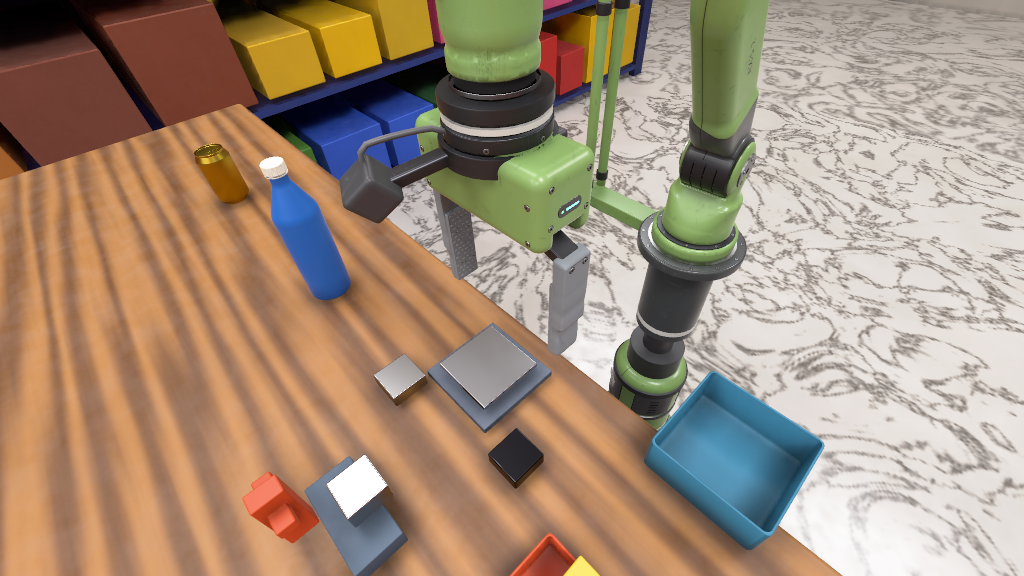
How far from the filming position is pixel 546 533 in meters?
0.497

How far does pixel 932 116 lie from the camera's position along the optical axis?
2.896 m

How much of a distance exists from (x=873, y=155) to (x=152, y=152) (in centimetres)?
344.4

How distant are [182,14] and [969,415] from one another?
9.923ft

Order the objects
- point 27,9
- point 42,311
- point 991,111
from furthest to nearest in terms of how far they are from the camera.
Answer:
point 991,111 → point 27,9 → point 42,311

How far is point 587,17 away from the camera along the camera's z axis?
2.950m

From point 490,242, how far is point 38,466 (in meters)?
1.757

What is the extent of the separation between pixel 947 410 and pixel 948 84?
10.222 ft

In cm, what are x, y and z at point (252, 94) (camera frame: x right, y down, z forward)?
(-107.1, -79.9, 180.8)

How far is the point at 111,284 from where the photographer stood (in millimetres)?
819

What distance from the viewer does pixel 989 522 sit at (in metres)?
1.242

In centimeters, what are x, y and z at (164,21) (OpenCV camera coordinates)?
(-120.4, -92.3, 151.7)

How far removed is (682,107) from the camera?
3145 millimetres

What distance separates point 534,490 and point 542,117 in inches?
17.75

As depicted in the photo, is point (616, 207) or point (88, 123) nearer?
point (616, 207)

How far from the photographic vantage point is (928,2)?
4512 millimetres

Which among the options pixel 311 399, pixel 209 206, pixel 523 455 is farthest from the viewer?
pixel 209 206

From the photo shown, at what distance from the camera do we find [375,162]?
9.09 inches

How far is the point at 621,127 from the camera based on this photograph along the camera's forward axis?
297.4 centimetres

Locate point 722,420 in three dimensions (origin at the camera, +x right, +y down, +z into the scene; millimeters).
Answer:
(278, 175, 579)

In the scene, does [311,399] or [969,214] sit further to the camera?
[969,214]

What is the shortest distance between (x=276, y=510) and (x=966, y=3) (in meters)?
6.836

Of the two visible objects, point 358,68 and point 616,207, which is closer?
point 616,207
